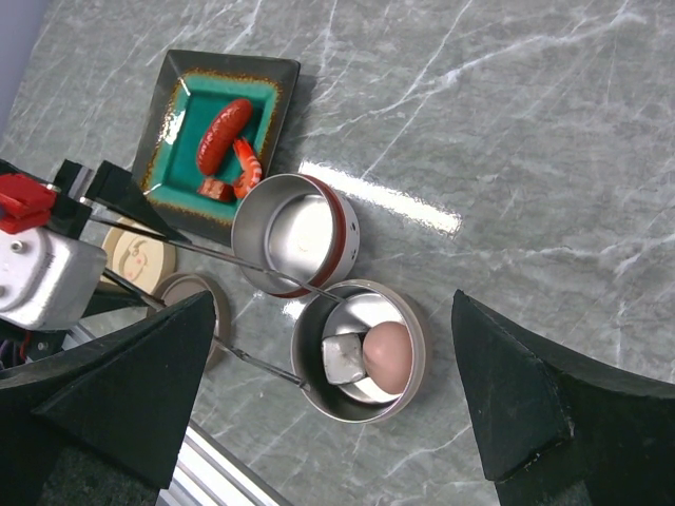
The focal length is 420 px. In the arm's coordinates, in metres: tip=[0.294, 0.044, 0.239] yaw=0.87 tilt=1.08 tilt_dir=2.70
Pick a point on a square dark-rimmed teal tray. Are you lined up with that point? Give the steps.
Square dark-rimmed teal tray: pixel (197, 83)
Where the gripper would land if it went straight down: (458, 309)
Gap right in the image: about -0.294 m
Gap up in the image: about 0.268 m
Image right, in the arm's axes = (cos(yaw), sin(yaw)) = (cos(0.87), sin(0.87)) = (0.645, 0.764)
Image up, in the arm's axes = (-sin(yaw), cos(yaw)) = (-0.764, 0.645)
Move = gap right * image right + gap up * image up = -0.294 * (0.645, 0.764) + 0.268 * (-0.764, 0.645) = (-0.394, -0.052) m
New position = tip + move = (0.294, 0.044) + (-0.394, -0.052) = (-0.100, -0.008) m
Distance to move = sqrt((-0.394)^2 + (-0.052)^2) = 0.397 m
Lined up (within 0.02 m)? 0.397 >= 0.02, so no
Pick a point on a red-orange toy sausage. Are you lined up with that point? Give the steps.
Red-orange toy sausage: pixel (233, 118)
Where the gripper would land if it went straight down: (458, 309)
Gap right in the image: about -0.223 m
Gap up in the image: about 0.203 m
Image right, in the arm's axes = (cos(yaw), sin(yaw)) = (cos(0.87), sin(0.87)) = (0.645, 0.764)
Image up, in the arm's axes = (-sin(yaw), cos(yaw)) = (-0.764, 0.645)
Move = gap right * image right + gap up * image up = -0.223 * (0.645, 0.764) + 0.203 * (-0.764, 0.645) = (-0.299, -0.039) m
New position = tip + move = (0.294, 0.044) + (-0.299, -0.039) = (-0.005, 0.005) m
Distance to move = sqrt((-0.299)^2 + (-0.039)^2) = 0.302 m
Lined up (within 0.02 m)? 0.302 >= 0.02, so no
